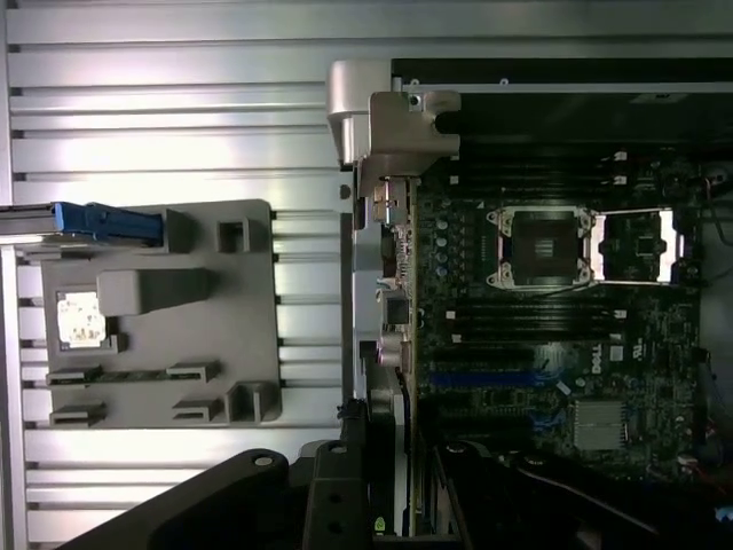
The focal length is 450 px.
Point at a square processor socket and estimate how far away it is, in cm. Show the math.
Position in the image: (543, 240)
Edge pixels: (497, 248), (586, 248)
Apparent span = 586 - 497 = 89 px
Physical span: about 7.9 cm
Distance from the camera = focal length * physical span / apparent span = 450 * 7.9 / 89 = 39.9 cm
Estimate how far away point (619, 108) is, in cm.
28.7
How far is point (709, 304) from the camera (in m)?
0.405
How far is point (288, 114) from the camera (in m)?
0.415
